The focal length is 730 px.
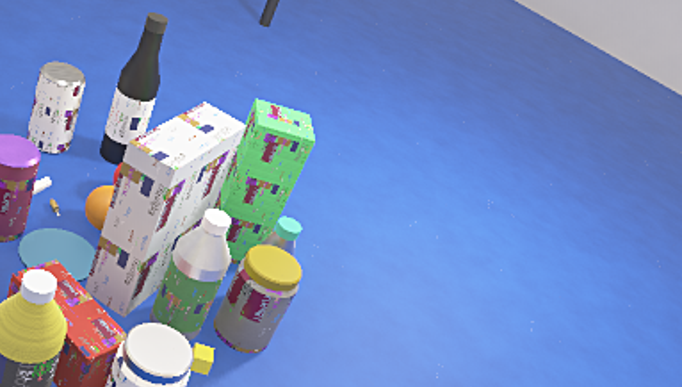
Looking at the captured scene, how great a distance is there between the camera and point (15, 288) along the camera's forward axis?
28.21 inches

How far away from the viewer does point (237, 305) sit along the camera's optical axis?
84.3 centimetres

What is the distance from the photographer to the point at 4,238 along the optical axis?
839 mm

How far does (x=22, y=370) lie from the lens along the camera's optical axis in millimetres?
600

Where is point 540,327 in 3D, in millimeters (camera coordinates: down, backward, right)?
(210, -1219, 297)

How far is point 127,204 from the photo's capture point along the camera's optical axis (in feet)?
2.535

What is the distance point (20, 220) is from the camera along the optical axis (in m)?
0.841

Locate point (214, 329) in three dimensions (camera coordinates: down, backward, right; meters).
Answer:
(0.166, -0.880, -0.154)

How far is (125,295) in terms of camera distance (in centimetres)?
82.1

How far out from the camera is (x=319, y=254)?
3.697ft

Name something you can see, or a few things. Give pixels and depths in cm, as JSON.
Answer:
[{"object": "box", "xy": [161, 202], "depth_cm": 75.6}, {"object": "jar", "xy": [257, 298], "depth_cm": 82.9}, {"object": "bottle", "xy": [22, 355], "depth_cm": 59.0}]
